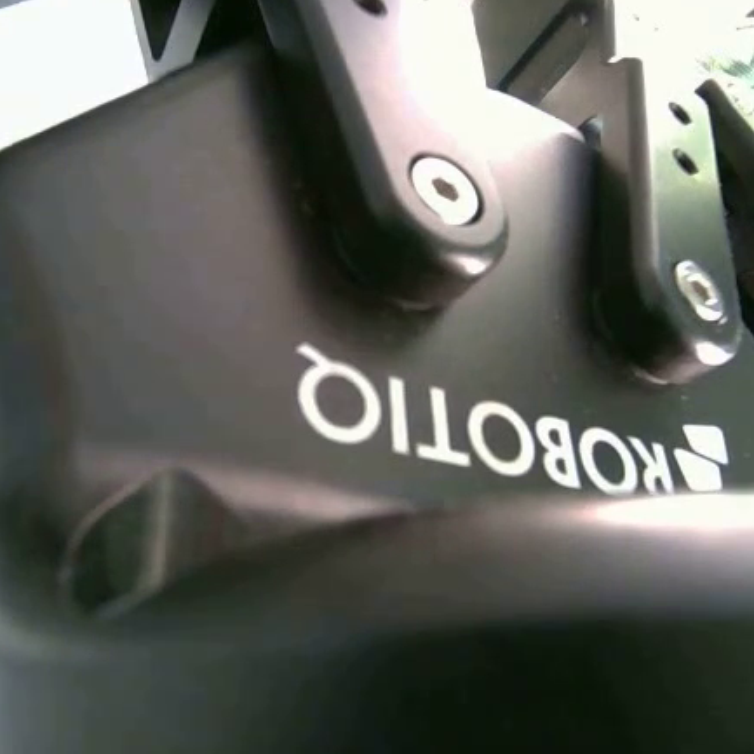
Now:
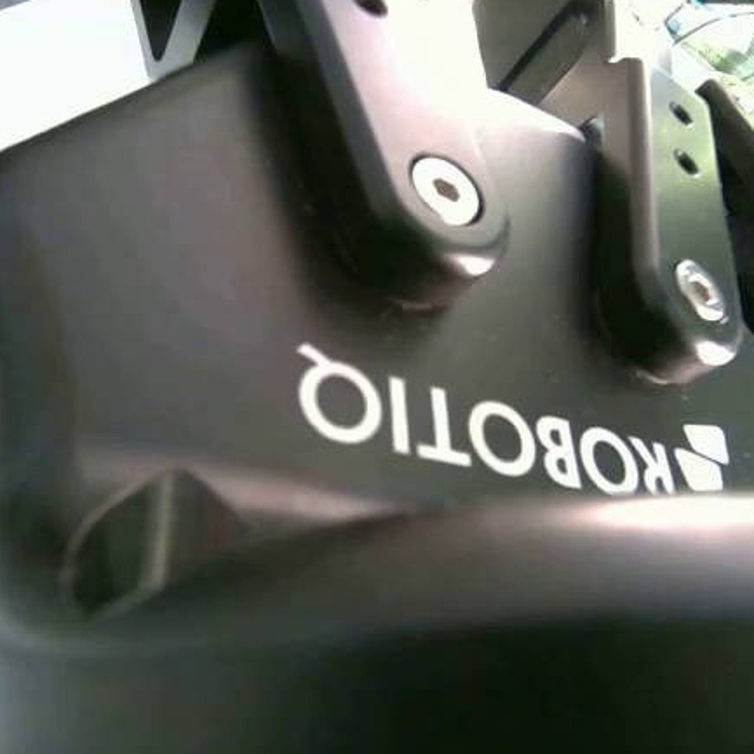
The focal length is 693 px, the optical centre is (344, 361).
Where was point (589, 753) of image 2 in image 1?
on the gripper
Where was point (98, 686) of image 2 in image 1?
on the gripper
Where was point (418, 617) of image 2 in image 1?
on the gripper
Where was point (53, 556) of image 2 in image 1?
on the gripper
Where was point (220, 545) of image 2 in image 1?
on the gripper
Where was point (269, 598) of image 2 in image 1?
on the gripper
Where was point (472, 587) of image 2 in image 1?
on the gripper
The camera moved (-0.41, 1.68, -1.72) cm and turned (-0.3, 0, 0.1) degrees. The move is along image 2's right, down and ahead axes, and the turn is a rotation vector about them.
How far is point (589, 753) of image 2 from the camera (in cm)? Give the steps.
In image 1: it moves with the camera, so can't triangulate
Depth by eye ≈ 5.2 cm
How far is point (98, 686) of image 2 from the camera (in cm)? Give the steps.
In image 1: it moves with the camera, so can't triangulate
Depth by eye ≈ 6.1 cm
